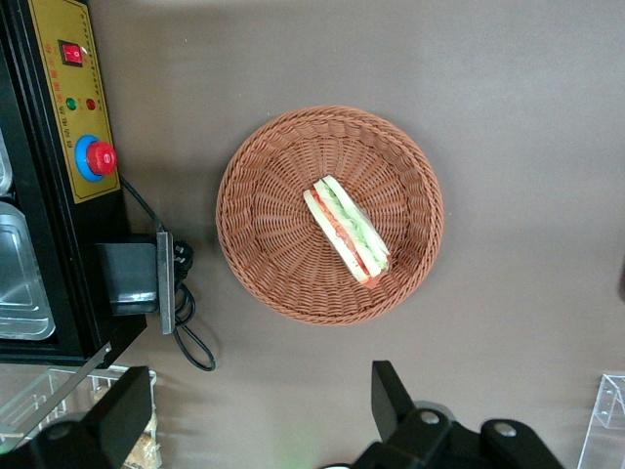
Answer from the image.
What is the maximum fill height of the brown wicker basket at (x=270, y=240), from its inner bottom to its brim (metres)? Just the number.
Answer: 0.05
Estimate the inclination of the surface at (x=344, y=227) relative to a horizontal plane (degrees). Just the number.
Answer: 43
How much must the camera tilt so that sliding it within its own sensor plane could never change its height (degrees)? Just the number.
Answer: 19
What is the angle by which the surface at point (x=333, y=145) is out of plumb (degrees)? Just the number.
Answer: 85
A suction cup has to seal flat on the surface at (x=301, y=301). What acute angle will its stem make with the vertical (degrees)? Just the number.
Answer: 56
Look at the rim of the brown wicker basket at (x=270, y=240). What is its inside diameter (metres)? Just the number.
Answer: 0.27
